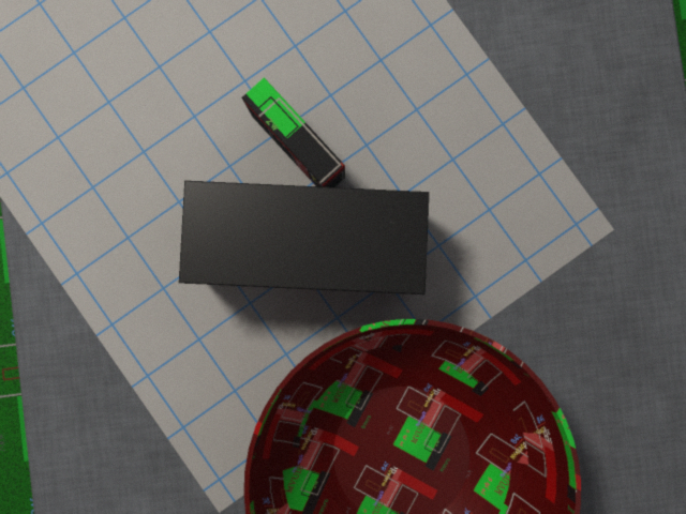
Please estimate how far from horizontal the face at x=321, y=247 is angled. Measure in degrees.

~0°.

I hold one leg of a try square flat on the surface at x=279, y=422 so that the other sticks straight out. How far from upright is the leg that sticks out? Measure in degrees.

~61°.

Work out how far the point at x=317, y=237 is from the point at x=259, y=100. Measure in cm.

~10.2 cm.

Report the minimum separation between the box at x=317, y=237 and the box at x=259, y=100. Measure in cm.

~0.5 cm.

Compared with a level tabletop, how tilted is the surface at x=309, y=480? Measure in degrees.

~44°.

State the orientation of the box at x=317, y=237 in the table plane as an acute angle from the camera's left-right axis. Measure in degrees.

~3°.

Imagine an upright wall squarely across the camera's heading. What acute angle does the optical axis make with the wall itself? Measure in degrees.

~2°.

